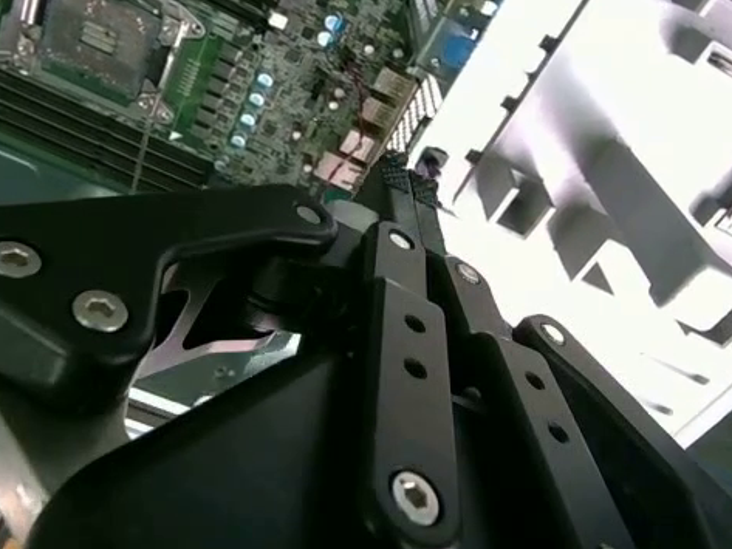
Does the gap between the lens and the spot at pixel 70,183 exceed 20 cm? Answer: yes
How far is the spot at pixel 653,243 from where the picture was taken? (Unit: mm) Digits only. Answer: 302
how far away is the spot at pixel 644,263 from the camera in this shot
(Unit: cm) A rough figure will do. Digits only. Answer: 30
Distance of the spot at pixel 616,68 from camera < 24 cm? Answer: no
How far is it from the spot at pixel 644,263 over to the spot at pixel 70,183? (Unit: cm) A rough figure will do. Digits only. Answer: 33
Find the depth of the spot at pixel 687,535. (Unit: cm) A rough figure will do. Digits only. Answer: 9
